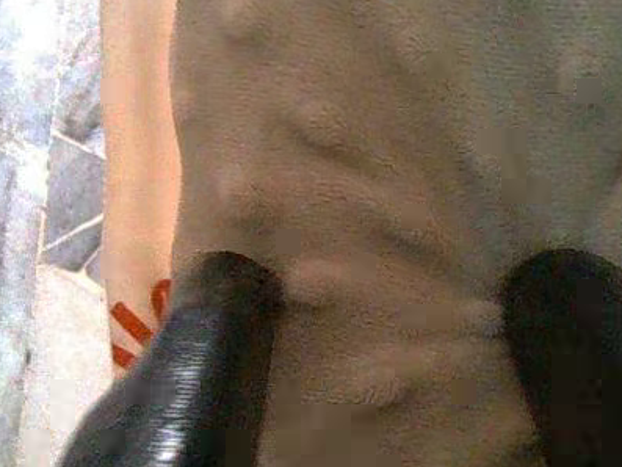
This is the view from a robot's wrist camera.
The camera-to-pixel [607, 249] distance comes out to 3.7 inches.
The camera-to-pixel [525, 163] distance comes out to 3.7 inches.
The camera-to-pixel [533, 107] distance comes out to 3.6 inches.
